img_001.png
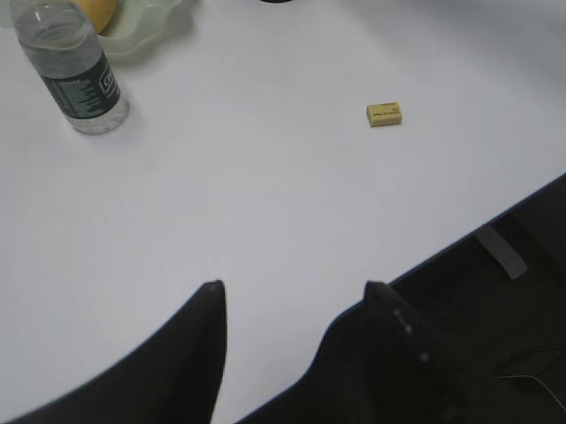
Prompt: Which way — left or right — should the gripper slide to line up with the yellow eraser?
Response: Right.

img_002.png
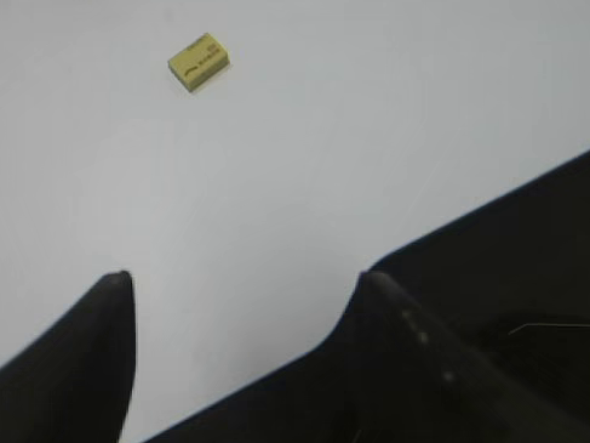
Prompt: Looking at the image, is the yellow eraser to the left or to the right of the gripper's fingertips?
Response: Left.

